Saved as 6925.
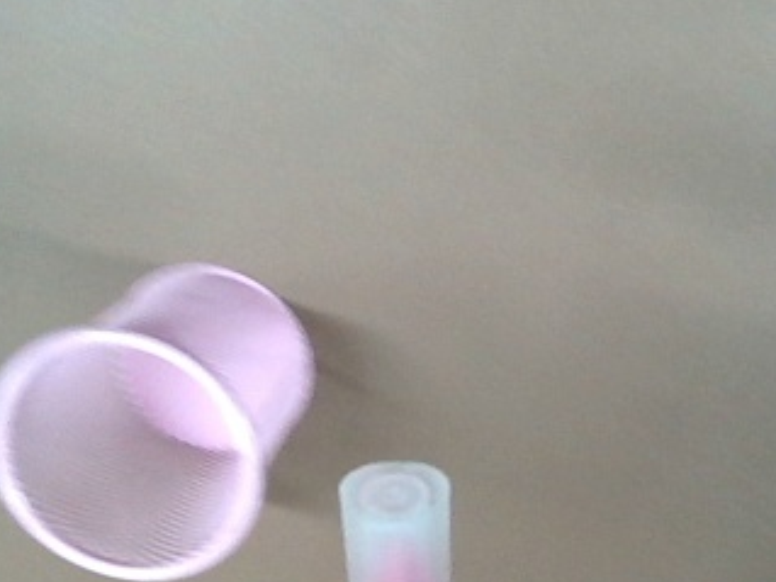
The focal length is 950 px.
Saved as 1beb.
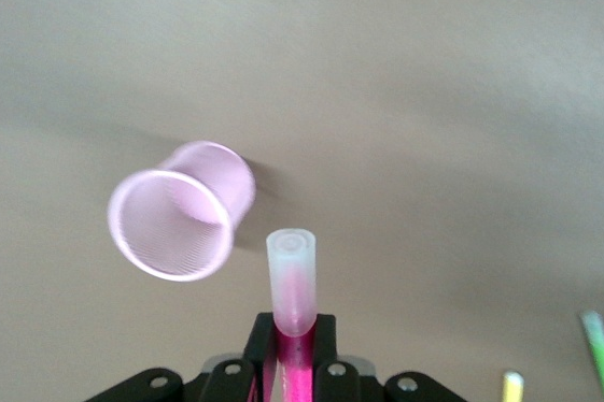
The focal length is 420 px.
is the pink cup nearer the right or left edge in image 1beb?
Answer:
left
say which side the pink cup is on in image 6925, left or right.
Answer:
left
